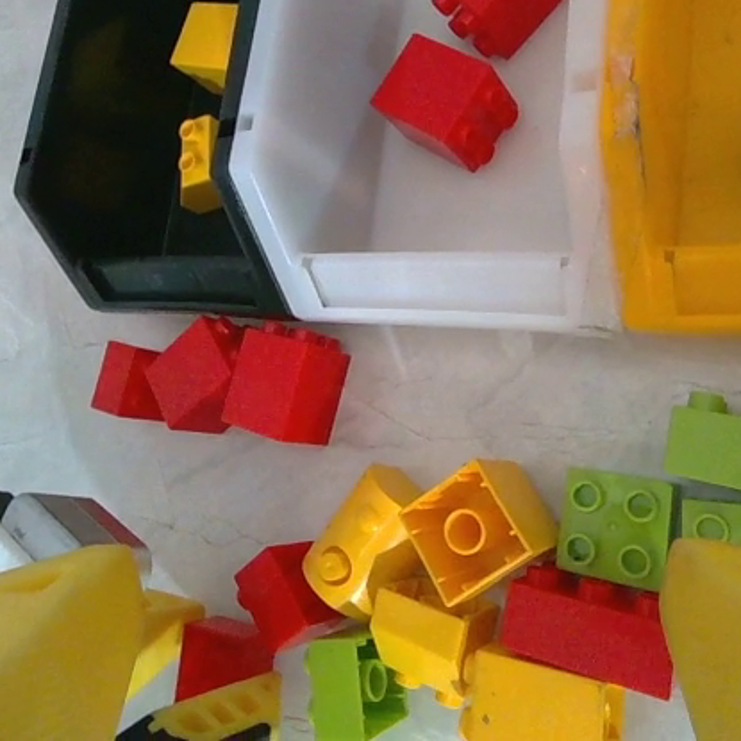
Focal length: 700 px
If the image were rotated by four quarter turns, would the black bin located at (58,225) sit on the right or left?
left

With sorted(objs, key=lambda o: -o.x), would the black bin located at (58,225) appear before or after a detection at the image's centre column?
after

